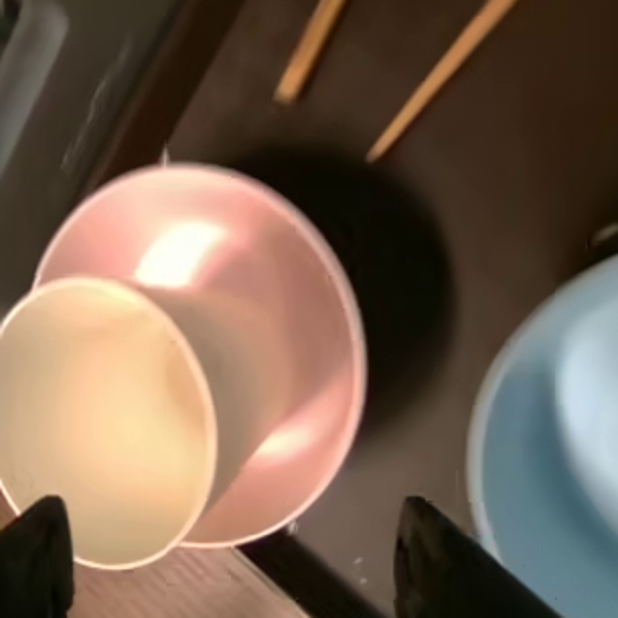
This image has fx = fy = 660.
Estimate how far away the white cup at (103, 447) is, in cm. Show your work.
True span ≈ 7.6 cm
Edges: (66, 280), (130, 567)
Span in the image = √((130 − 66)² + (567 − 280)²) = 294 px
Distance = focal length × true span ÷ span in the image = 660 × 7.6 ÷ 294 = 17.1 cm
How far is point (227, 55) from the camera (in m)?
0.24
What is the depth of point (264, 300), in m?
0.23
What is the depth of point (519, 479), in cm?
18.8
